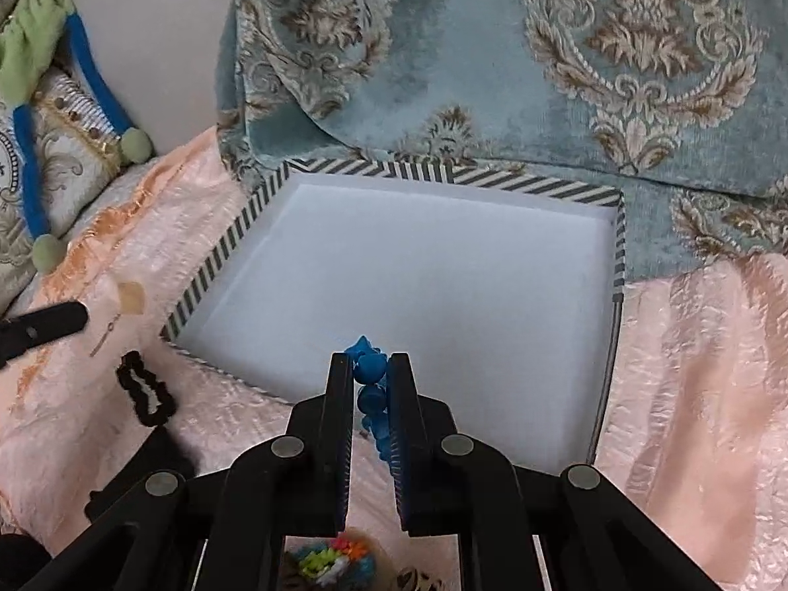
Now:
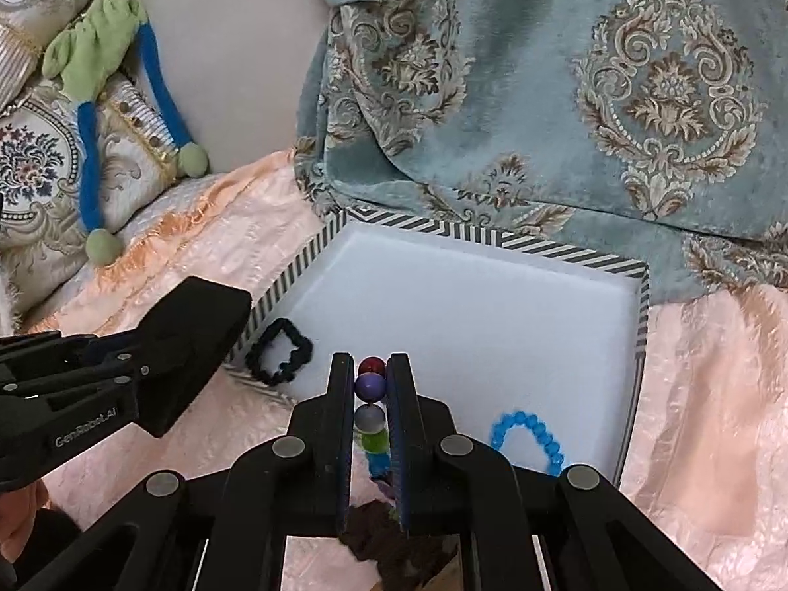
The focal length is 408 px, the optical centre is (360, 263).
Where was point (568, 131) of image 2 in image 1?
[518, 72]
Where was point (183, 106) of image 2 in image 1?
[119, 92]
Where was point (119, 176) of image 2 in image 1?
[60, 176]
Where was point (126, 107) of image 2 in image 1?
[62, 102]
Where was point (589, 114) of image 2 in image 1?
[543, 49]
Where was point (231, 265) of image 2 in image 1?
[159, 262]
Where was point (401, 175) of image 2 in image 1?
[331, 140]
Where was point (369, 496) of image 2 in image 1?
hidden
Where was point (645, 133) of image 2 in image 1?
[616, 68]
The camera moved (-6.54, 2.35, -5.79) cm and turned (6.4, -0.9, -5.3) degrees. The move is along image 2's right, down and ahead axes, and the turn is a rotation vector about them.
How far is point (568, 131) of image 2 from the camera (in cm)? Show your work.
Same point in image 1: (518, 72)
Lens distortion: too large to triangulate
Estimated depth ≈ 37.0 cm
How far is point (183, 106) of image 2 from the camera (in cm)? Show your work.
Same point in image 1: (119, 92)
Lens distortion: too large to triangulate
Estimated depth ≈ 76.4 cm
